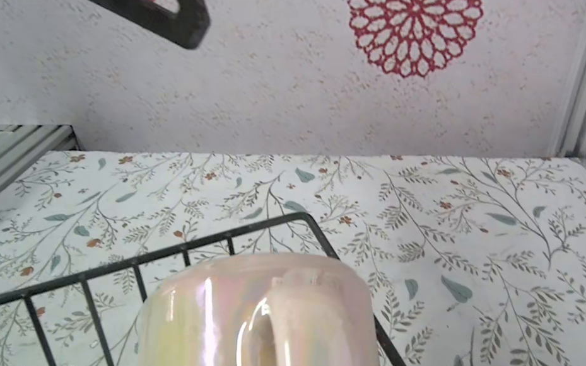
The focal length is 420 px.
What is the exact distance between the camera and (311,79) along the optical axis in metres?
0.58

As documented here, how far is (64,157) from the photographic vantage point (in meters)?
0.59

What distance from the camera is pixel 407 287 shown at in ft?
1.20

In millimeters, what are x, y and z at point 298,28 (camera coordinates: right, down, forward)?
(11, -190, 548)

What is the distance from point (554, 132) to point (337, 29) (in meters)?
0.34

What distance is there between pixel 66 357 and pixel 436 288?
297 mm

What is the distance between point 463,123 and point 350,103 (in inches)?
6.53

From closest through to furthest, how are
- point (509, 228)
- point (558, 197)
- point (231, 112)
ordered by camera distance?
point (509, 228) → point (558, 197) → point (231, 112)

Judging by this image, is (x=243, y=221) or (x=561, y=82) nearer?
(x=243, y=221)

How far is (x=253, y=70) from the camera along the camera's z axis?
0.58 meters

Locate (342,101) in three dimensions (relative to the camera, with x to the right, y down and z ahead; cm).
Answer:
(7.3, -11.0, 59.2)

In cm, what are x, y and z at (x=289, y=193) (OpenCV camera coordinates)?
(0.0, 1.0, 49.0)

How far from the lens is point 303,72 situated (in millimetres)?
578

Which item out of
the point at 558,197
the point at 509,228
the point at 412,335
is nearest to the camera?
the point at 412,335

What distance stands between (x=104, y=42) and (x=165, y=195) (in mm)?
236

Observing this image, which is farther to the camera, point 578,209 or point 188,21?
point 578,209

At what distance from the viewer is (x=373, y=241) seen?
0.41m

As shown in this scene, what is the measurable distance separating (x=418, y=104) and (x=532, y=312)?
32.2cm

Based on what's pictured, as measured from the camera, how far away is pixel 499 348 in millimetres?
310

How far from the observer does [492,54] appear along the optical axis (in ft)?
1.75

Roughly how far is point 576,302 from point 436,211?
153 mm

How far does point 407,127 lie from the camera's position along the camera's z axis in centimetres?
59.9

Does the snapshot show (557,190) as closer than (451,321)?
No
